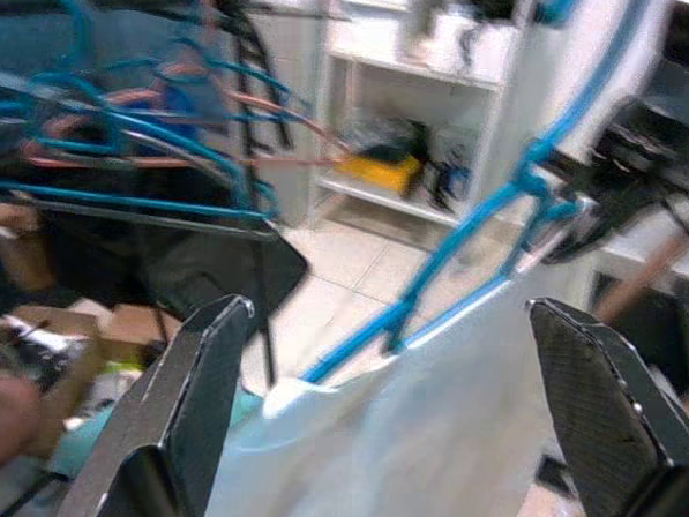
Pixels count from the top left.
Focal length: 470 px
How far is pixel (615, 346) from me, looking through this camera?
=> About 8.2 cm
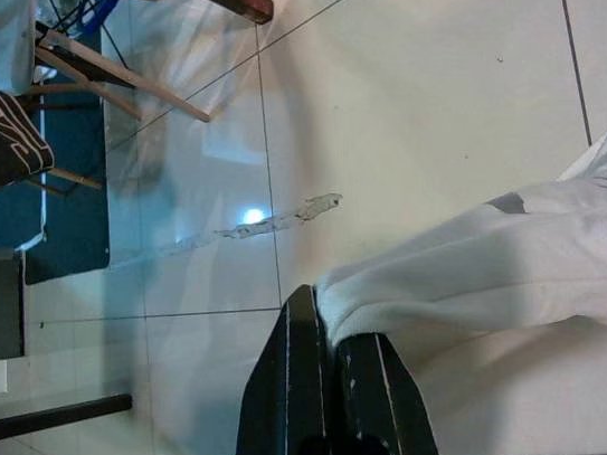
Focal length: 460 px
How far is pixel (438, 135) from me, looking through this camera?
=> About 78.0 cm
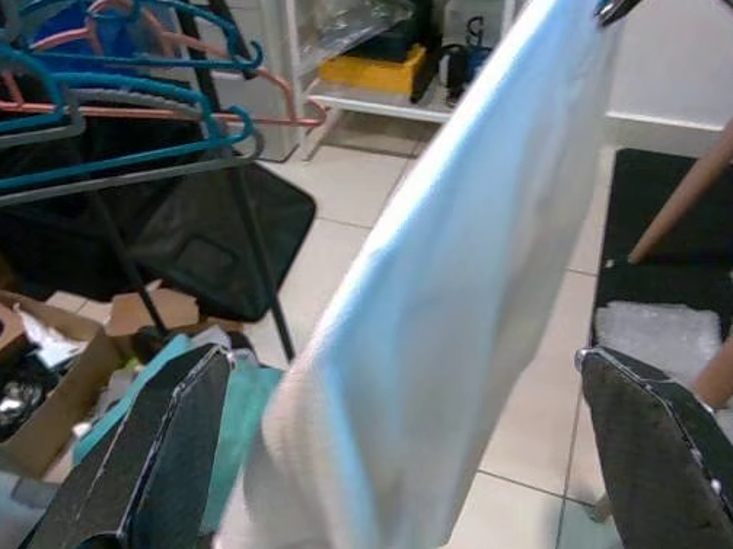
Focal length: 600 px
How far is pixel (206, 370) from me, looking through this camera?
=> About 9.7 cm
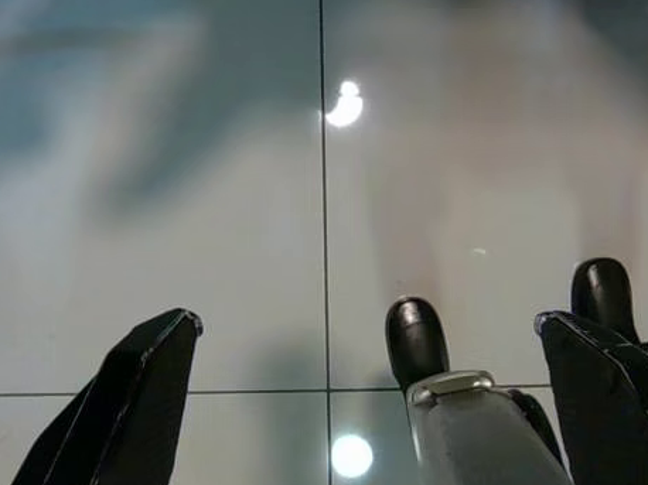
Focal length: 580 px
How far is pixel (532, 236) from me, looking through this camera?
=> About 68.8 cm
